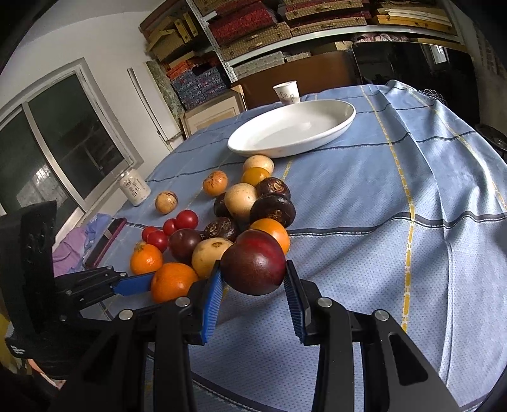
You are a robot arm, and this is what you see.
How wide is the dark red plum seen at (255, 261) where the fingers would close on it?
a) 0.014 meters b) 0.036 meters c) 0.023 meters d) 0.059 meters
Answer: b)
